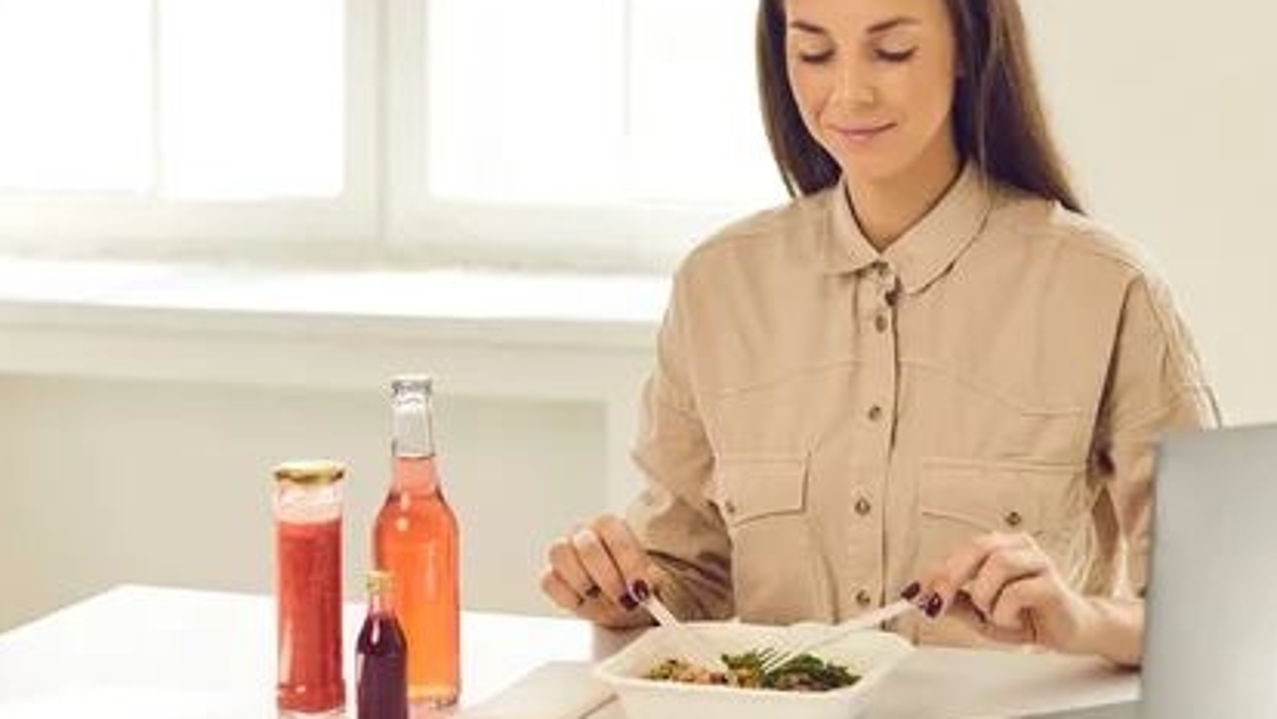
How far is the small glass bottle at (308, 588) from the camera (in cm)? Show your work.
Edge pixels: (308, 461), (308, 714)
True size ≈ 17.9 cm
Size in the image = 714 - 461 = 253 px
Focal length ≈ 2270 px
Distance from the camera = focal length · true size / size in the image = 2270 · 17.9 / 253 = 160.6 cm
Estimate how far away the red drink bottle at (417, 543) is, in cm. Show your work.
Edge pixels: (413, 376), (419, 707)
True size ≈ 23.9 cm
Size in the image = √((419 - 413)² + (707 - 376)²) = 331 px
Distance from the camera = focal length · true size / size in the image = 2270 · 23.9 / 331 = 163.9 cm
